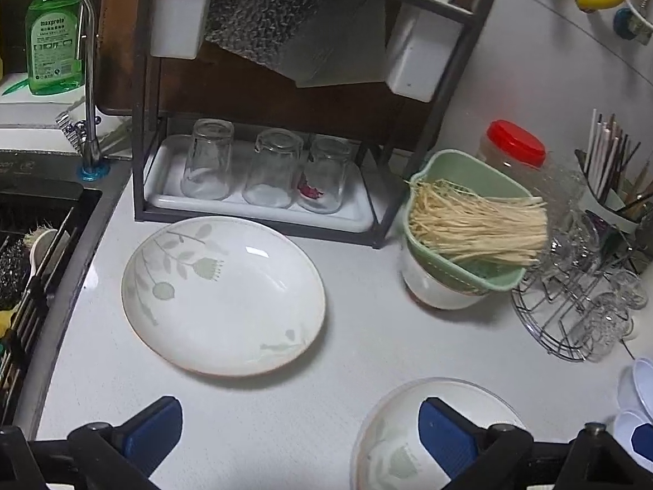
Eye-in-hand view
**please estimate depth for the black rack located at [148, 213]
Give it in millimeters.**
435

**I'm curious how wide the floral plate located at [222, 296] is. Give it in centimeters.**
18.4

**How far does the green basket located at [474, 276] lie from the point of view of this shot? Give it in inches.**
14.8

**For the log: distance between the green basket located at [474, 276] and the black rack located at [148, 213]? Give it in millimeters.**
346

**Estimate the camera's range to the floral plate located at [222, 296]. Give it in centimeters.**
40.0

